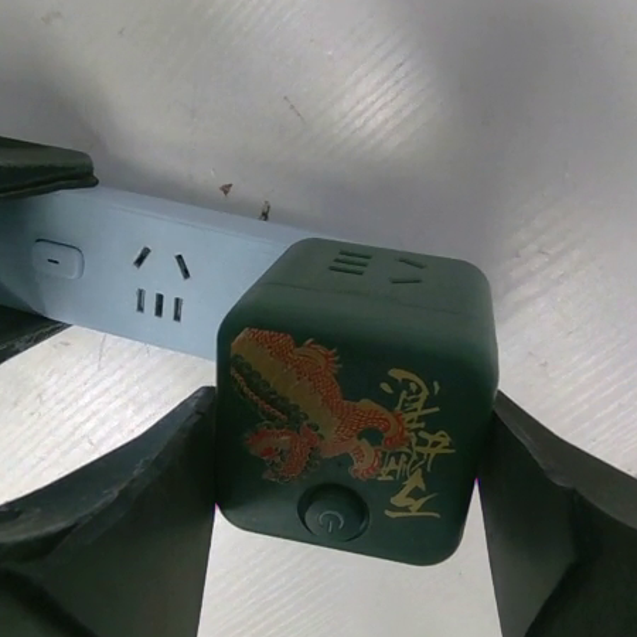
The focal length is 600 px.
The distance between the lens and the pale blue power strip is 185 mm.
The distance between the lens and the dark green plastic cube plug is 112 mm.
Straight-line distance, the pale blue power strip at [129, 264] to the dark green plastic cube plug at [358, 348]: 104 mm.
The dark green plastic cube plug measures 54 mm across.
